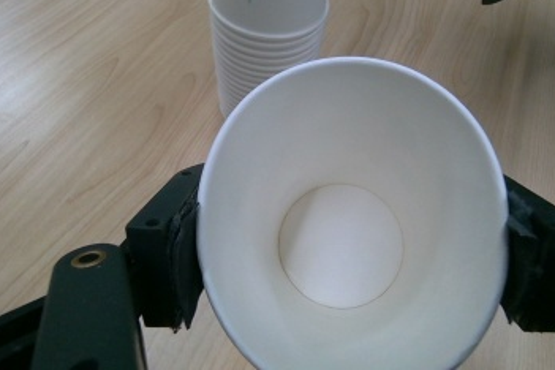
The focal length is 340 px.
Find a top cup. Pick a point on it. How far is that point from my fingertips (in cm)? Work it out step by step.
Where the fingertips would meet: pixel (329, 203), depth ≈ 11.4 cm
Top cup: pixel (275, 16), depth ≈ 18.3 cm
Ahead = object depth - fingertip depth = 18.3 - 11.4 = 6.9 cm
Right of the fingertips ≈ -2.3 cm
Down from the fingertips ≈ -9.5 cm
Distance = √(ahead² + right² + down²) = √(6.9² + (-2.3)² + (-9.5)²) = 12.0 cm
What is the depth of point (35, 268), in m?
0.20
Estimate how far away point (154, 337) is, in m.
0.20
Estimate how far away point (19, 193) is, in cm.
22.7
